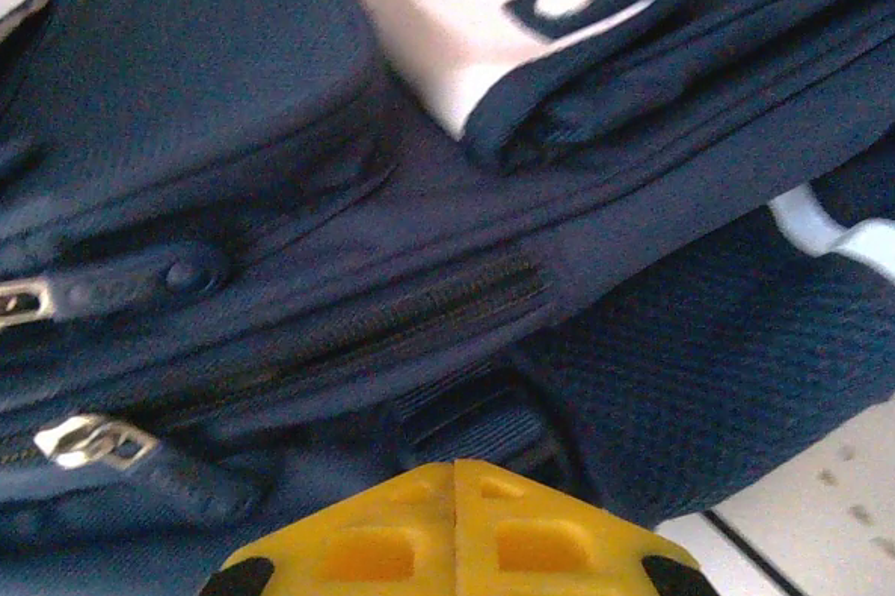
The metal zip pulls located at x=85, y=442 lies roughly 6.3 centimeters from the fingertips.
